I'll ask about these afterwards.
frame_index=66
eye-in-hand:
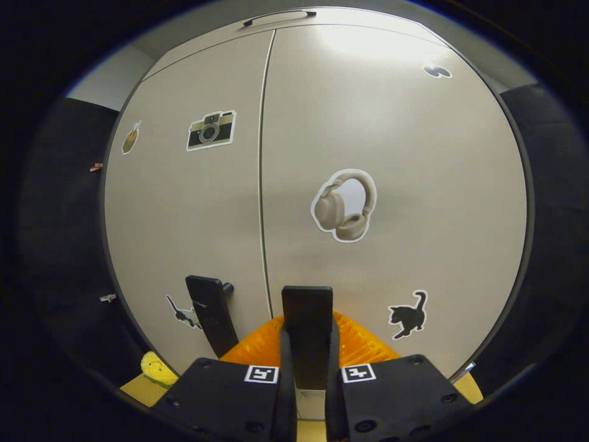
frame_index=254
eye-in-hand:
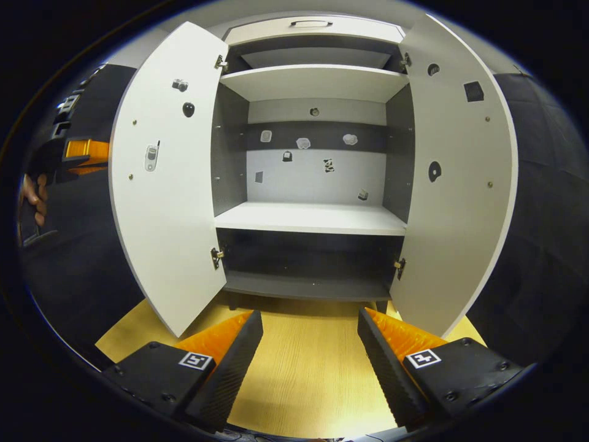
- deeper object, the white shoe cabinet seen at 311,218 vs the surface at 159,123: the white shoe cabinet seen at 311,218
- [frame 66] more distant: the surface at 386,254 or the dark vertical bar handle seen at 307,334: the surface at 386,254
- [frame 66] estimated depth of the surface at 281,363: 2.5 inches
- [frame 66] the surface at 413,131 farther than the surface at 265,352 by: 1.4 inches
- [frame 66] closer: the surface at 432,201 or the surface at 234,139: the surface at 432,201
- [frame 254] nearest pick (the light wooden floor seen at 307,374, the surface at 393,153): the light wooden floor seen at 307,374
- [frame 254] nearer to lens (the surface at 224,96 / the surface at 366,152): the surface at 224,96
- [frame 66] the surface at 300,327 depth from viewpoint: 4.0 inches
